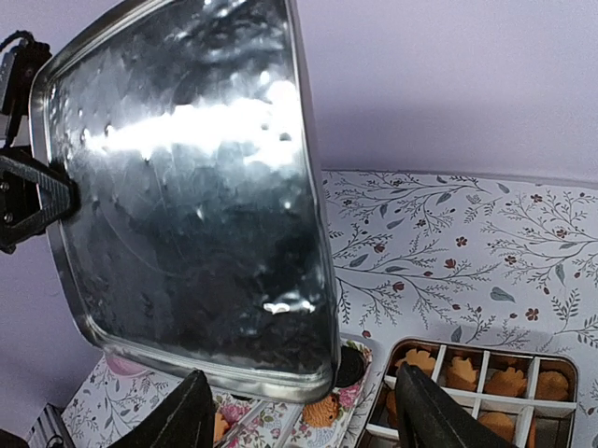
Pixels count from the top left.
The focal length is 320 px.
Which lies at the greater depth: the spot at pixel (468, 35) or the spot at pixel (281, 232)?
the spot at pixel (468, 35)
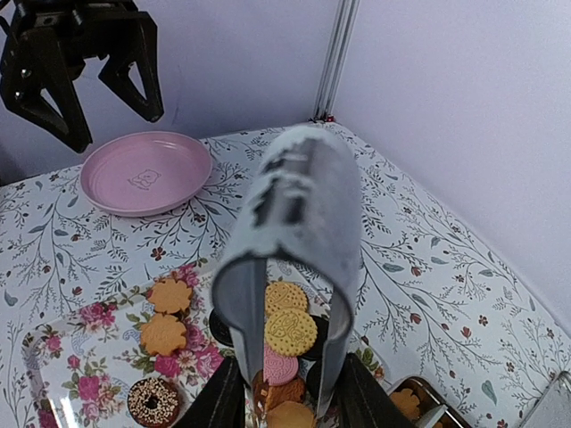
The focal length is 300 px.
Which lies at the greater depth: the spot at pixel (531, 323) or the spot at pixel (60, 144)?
the spot at pixel (60, 144)
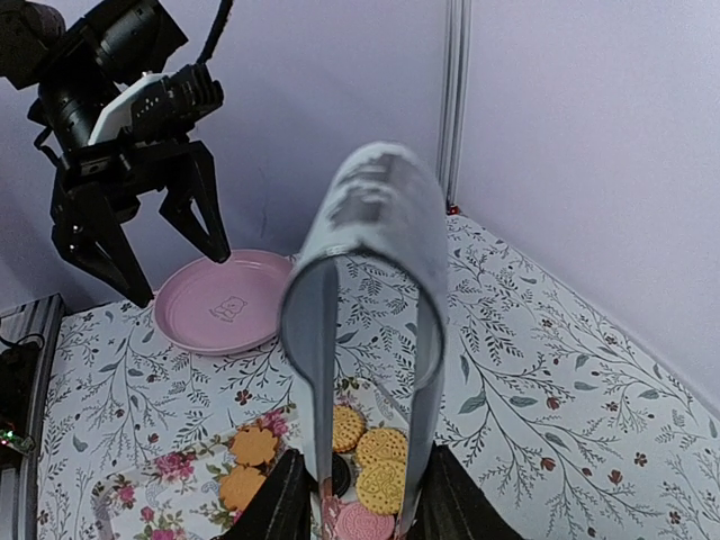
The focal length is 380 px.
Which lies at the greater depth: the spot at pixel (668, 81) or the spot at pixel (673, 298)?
the spot at pixel (673, 298)
